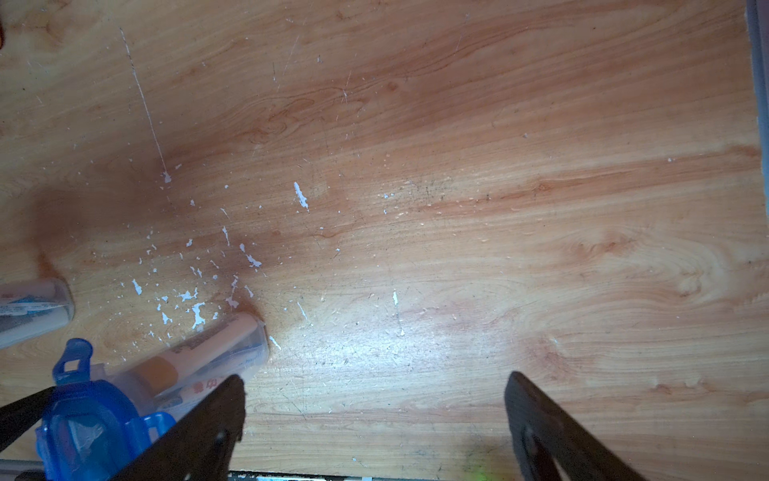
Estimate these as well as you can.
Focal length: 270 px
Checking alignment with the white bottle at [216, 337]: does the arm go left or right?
Hmm, left.
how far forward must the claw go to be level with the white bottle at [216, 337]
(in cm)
About 12.2 cm.
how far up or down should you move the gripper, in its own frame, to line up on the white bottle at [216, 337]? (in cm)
Move 10.6 cm down.
